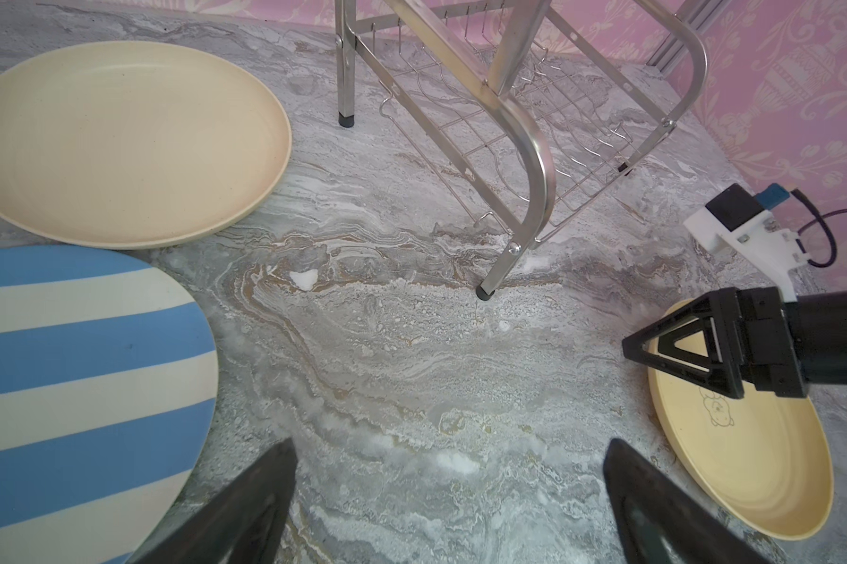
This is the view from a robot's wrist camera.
Q1. Relative to where the hand is now, is the yellow plate at (751, 444) left or right?
[A] right [B] left
A1. A

Q2. Relative to where the hand is now, is the dish rack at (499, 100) left or right?
[A] right [B] left
A2. A

Q3. Vertical offset of the dish rack w.r.t. gripper axis, gripper frame.
[A] 0.089 m down [B] 0.089 m up
A3. B

Q4. camera to the yellow plate at (751, 444) distance pls
[A] 0.677 m [B] 0.142 m [C] 0.310 m
A4. C

Q5. Tool tip moves 0.3 m along its heading. Still short of the dish rack afterwards?
[A] Yes [B] No
A5. B

